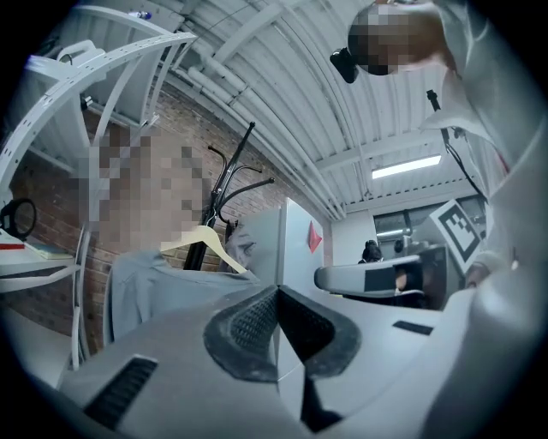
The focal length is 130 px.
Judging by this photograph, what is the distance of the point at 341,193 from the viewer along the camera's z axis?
8.834 feet

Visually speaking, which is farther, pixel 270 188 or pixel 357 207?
pixel 357 207

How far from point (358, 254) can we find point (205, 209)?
3.24 metres

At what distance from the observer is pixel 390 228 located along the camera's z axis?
8.240 ft

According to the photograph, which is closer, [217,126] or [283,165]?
[217,126]

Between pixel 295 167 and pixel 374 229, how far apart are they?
242.0cm

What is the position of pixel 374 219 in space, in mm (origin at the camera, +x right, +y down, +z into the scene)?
(2517, -50, 2785)

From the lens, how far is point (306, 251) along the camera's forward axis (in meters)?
0.68

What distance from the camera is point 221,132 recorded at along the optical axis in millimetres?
1078

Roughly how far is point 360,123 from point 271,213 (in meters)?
1.70

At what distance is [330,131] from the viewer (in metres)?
1.45

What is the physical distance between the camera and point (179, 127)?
2.479 feet

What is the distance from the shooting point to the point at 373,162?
171.4cm

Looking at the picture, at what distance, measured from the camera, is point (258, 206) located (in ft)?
4.38

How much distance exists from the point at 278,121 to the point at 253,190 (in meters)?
0.76

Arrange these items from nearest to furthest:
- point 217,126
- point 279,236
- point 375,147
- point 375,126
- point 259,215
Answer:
point 279,236 → point 259,215 → point 217,126 → point 375,126 → point 375,147

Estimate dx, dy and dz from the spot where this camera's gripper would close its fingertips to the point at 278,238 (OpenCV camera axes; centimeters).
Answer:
(1.0, 2.9, 48.1)

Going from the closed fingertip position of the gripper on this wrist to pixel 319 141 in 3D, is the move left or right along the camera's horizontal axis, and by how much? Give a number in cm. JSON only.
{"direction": "right", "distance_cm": 64.1}

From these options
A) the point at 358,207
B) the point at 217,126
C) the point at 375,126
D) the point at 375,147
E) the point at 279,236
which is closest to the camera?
the point at 279,236

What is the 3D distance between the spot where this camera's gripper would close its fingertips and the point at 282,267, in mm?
434

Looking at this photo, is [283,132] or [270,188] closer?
[283,132]

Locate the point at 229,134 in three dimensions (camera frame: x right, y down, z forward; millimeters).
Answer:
(-469, -909, 1162)

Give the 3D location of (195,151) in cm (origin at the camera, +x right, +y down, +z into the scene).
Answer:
(-61.2, -54.0, 83.6)

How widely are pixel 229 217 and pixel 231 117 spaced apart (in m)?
1.07

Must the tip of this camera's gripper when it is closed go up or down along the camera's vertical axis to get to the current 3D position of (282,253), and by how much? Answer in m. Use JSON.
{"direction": "down", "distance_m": 0.086}

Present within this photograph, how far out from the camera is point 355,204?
2949 mm

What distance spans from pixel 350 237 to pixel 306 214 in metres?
2.73
